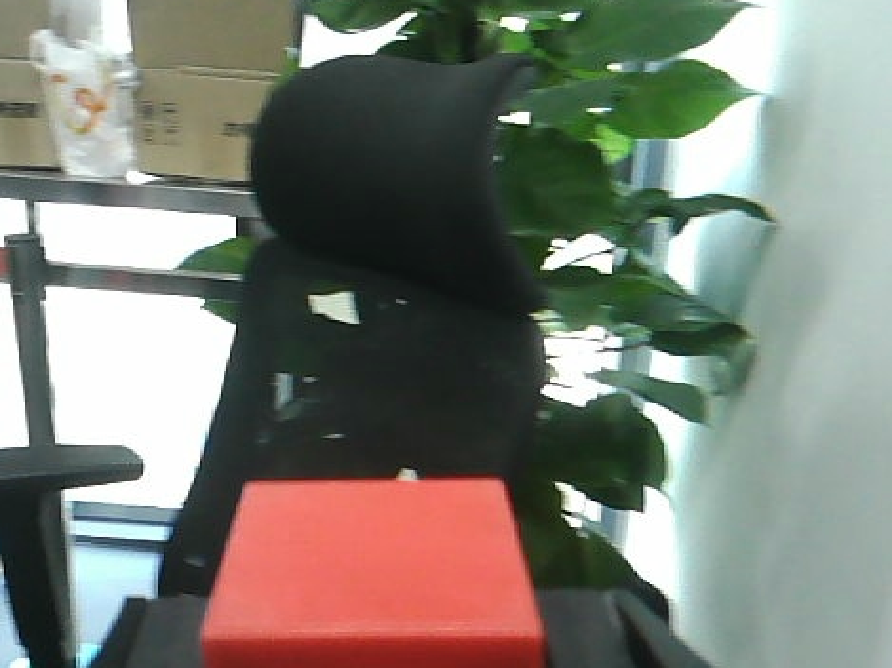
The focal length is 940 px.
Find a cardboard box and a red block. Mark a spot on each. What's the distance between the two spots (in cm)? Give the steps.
Cardboard box: pixel (198, 113), depth ≈ 138.5 cm
Red block: pixel (371, 636), depth ≈ 8.3 cm
Offset in the image plane ≈ 50.8 cm
Depth offset = 138.5 - 8.3 = 130.2 cm
Straight-line distance = √(offset in the image plane² + depth offset²) = √(50.8² + 130.2²) = 139.8 cm
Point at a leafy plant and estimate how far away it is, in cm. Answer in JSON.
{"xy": [562, 179], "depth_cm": 113.9}
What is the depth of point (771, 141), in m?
1.32
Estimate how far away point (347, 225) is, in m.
0.86
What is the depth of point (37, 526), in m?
1.00
